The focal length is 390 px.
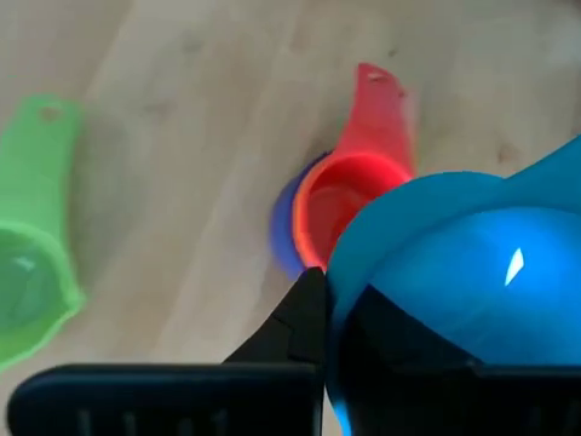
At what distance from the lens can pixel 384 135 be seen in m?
0.231

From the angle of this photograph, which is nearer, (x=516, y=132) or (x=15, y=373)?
(x=15, y=373)

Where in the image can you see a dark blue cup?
[285,228]

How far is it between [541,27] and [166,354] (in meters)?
0.433

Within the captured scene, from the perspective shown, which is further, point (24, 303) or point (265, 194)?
point (265, 194)

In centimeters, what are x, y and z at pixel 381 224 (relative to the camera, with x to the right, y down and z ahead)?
(2.2, 0.2, 9.3)

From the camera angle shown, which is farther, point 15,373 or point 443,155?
point 443,155

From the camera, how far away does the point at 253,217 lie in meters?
0.256

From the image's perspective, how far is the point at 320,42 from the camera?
28.7 cm

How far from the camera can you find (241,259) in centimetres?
25.0

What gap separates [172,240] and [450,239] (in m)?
0.173

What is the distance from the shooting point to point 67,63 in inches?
8.98

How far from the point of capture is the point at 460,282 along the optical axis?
0.369 ft

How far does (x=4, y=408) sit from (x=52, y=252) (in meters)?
0.089

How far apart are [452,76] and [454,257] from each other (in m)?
0.267

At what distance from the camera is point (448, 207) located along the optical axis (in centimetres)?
9.1

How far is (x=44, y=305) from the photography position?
20.0cm

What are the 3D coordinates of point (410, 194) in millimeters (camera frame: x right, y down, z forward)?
(30, -6, 96)
